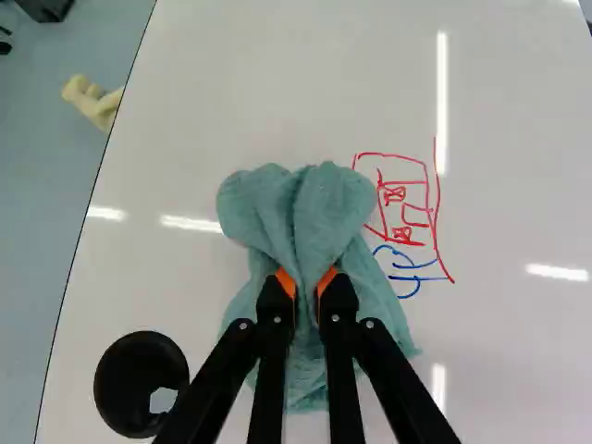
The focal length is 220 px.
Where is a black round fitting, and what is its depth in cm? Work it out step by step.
Pixel: (125, 383)
Edge pixels: (109, 426), (166, 337)
Size in pixels = √((166 - 109)² + (426 - 337)²) = 106 px
Real size ≈ 9.0 cm
Distance from the camera = focal length · real size / size in pixels = 220 · 9.0 / 106 = 18.7 cm
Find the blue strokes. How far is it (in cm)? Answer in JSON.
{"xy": [416, 278], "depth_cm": 21.3}
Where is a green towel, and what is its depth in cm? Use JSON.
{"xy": [319, 208], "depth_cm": 18.1}
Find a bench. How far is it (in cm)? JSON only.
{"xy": [518, 371], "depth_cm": 19.1}
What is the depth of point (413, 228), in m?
0.22
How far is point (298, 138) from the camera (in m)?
0.24
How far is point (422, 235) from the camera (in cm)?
22.2
